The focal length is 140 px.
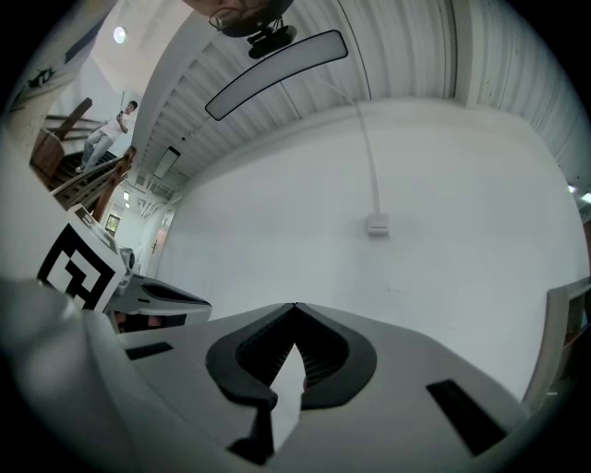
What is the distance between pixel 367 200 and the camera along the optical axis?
0.612 metres

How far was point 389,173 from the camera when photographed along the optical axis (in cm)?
59.7

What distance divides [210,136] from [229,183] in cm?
89.1

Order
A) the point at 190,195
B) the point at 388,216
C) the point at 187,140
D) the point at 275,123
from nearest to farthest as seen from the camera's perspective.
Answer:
the point at 388,216
the point at 275,123
the point at 187,140
the point at 190,195

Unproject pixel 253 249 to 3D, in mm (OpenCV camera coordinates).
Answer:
(-259, 98, 838)

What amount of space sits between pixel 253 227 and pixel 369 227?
2.276 ft

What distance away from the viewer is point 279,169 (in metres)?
0.987

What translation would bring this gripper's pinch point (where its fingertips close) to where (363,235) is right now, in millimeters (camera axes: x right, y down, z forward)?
(306, -49, 466)

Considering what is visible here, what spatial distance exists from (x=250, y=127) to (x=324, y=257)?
5.381 ft

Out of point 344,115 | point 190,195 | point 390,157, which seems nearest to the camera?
point 390,157

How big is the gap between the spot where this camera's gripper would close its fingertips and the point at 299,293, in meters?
0.558

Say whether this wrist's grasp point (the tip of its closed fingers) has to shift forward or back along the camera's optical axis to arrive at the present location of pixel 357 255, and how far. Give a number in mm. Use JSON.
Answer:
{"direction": "forward", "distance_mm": 450}

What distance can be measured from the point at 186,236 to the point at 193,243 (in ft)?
0.980

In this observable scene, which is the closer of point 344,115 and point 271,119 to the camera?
point 344,115

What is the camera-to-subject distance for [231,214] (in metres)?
1.082

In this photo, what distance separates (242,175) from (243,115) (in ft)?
2.357

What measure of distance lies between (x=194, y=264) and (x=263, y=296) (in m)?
0.902

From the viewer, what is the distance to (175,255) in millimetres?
1440

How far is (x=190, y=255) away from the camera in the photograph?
48.19 inches

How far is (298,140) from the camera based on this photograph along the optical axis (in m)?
1.017

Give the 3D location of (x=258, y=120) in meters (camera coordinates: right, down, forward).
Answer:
(-0.405, -1.242, 1.243)

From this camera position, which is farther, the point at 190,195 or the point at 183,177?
the point at 183,177

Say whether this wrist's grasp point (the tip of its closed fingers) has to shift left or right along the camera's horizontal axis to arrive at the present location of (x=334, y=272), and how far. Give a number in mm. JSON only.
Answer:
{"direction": "right", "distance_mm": 179}

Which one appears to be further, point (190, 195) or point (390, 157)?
point (190, 195)

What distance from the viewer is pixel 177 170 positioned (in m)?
2.094

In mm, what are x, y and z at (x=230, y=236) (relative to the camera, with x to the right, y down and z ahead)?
(-490, 14, 994)

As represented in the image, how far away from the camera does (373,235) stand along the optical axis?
55.1 cm
